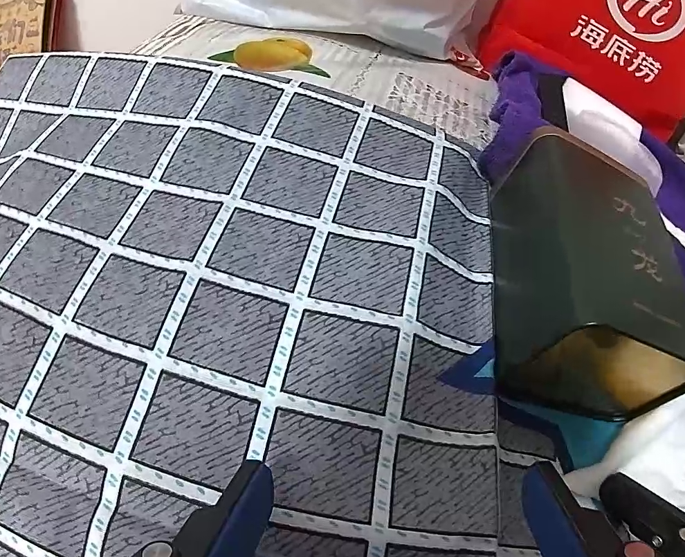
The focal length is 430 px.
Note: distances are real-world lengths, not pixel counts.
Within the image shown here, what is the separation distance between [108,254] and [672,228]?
0.345 meters

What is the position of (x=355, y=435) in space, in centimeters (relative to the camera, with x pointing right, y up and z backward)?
(0.4, -5.2, -13.5)

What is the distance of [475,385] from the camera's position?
153 millimetres

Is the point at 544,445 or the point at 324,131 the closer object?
the point at 544,445

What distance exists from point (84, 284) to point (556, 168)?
0.646ft

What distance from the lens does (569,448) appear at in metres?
0.151

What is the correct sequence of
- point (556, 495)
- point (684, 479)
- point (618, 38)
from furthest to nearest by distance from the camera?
point (618, 38), point (684, 479), point (556, 495)

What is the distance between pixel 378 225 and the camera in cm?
18.7

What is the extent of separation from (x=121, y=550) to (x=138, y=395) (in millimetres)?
51

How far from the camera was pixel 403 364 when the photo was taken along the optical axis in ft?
0.500

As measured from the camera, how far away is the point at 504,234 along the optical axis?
0.189 m

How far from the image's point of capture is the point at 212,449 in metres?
0.123

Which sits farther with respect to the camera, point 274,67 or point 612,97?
point 612,97

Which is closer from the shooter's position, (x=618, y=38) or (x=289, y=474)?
(x=289, y=474)

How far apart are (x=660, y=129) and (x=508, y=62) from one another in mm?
202

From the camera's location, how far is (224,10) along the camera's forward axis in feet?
1.010

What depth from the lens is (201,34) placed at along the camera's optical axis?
0.292 meters

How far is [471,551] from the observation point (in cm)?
10.9

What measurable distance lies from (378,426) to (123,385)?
0.090 metres

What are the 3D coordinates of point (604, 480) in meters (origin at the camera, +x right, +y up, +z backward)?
(0.108, -0.080, -0.136)

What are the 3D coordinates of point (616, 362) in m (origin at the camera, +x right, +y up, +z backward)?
(0.096, -0.027, -0.126)

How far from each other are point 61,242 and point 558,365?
0.669ft

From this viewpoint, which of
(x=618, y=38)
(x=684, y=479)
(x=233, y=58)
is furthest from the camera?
(x=618, y=38)
